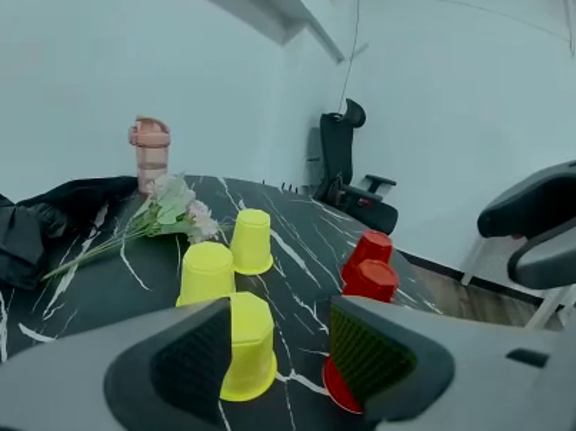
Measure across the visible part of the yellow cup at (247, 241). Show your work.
True size ≈ 5.2 cm
Edge pixels: (231, 243), (268, 240)
Apparent size = √((268 - 231)² + (243 - 240)²) = 37 px
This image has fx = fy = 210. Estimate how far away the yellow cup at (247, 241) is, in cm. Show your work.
Distance from the camera = focal length × true size / apparent size = 210 × 5.2 / 37 = 29.5 cm
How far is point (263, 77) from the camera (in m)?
0.967
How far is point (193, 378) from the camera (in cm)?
6.2
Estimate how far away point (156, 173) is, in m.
0.478
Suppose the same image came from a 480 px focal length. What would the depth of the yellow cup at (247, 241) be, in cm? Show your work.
Distance from the camera = focal length × true size / apparent size = 480 × 5.2 / 37 = 67.5 cm
